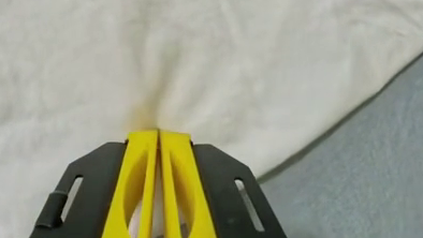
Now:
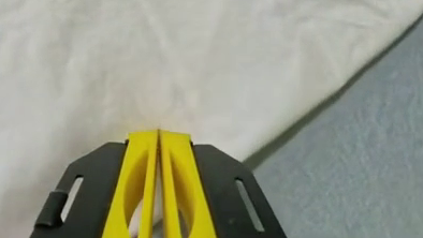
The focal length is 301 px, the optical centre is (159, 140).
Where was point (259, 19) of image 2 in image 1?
[318, 19]
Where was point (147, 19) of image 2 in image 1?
[222, 6]
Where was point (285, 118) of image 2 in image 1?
[334, 113]
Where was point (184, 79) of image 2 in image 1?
[253, 69]
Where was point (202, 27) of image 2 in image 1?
[271, 20]
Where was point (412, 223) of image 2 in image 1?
[420, 215]
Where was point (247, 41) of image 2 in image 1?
[308, 38]
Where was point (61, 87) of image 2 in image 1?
[139, 65]
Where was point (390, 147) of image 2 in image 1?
[410, 146]
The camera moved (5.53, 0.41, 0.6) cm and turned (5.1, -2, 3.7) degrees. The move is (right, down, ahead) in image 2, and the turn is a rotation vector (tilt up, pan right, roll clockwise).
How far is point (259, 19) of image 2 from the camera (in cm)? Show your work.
Same point in image 1: (318, 19)
Lens distortion: too large to triangulate
Depth ~ 21.2 cm
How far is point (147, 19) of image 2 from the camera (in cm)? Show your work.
Same point in image 1: (222, 6)
Lens distortion: too large to triangulate
Depth ~ 20.2 cm
